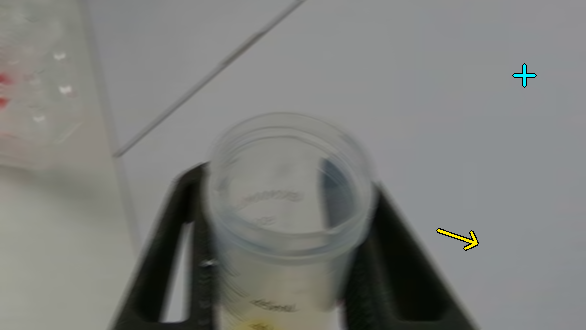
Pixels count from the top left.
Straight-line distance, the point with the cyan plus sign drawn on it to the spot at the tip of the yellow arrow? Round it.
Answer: The spot at the tip of the yellow arrow lies at a distance from the point with the cyan plus sign drawn on it of about 0.10 meters.
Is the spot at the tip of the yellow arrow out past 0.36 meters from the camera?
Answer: no
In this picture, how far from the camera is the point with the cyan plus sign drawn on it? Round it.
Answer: The depth of the point with the cyan plus sign drawn on it is 0.29 meters.
